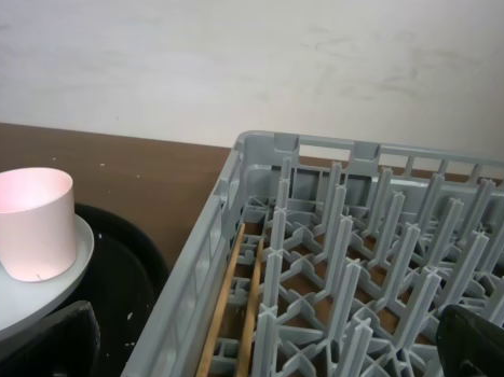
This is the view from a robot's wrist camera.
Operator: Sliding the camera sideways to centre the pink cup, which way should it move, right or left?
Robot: left
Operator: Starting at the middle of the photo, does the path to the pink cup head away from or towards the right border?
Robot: away from
